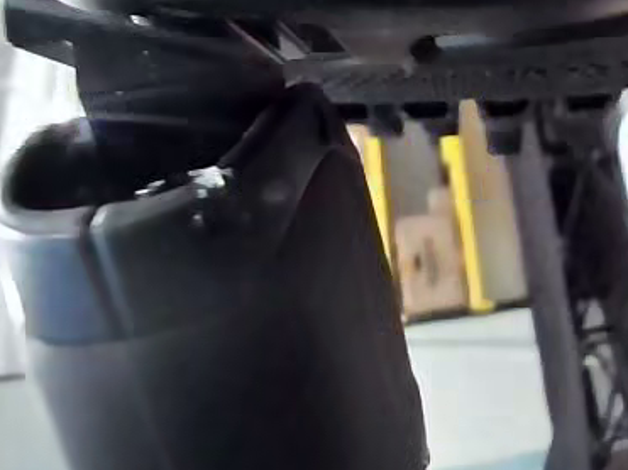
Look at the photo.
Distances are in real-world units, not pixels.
* **range the spot at pixel (x=229, y=409) to the spot at pixel (x=293, y=90):** 4 cm
* **the spot at pixel (x=319, y=14) observed depth:** 6 cm
* **camera depth of the spot at pixel (x=559, y=103):** 9 cm
* **lens-to-spot at pixel (x=51, y=174) distance:** 7 cm
* **true distance the spot at pixel (x=559, y=103) to the spot at pixel (x=207, y=134):** 6 cm
* **the spot at pixel (x=293, y=90) z-depth:** 7 cm
